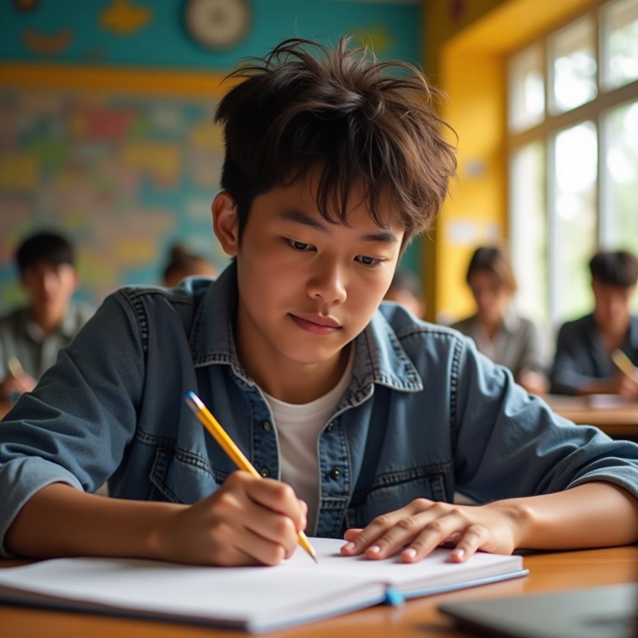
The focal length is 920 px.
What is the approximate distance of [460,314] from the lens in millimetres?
6703

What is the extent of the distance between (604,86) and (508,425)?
4.69 m

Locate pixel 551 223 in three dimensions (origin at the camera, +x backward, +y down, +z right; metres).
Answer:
(-6.27, -0.65, 1.58)

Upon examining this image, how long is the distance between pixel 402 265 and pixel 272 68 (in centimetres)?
570

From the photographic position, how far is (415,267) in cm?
698

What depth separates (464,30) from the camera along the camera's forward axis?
20.4ft

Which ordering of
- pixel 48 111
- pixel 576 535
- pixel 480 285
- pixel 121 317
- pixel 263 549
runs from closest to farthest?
pixel 263 549 → pixel 576 535 → pixel 121 317 → pixel 480 285 → pixel 48 111

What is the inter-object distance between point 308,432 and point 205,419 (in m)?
0.47

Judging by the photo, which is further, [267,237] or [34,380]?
[34,380]

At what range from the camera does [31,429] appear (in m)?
1.06

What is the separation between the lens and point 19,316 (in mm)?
4211

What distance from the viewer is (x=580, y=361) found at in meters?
4.58

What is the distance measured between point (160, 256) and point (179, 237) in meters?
0.19

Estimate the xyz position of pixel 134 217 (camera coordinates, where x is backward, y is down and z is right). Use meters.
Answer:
(-6.53, -0.72, -1.30)

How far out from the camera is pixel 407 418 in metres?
1.32

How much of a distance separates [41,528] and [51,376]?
294mm

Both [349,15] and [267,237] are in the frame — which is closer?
[267,237]

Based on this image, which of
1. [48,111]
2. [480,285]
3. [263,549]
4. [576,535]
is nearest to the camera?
[263,549]

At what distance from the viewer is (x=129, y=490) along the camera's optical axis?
4.15 feet

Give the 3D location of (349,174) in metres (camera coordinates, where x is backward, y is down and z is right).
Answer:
(-1.12, -0.18, 0.04)

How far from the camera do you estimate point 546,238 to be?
636 cm

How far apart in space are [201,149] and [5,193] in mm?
1387

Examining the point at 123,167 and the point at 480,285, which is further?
the point at 123,167
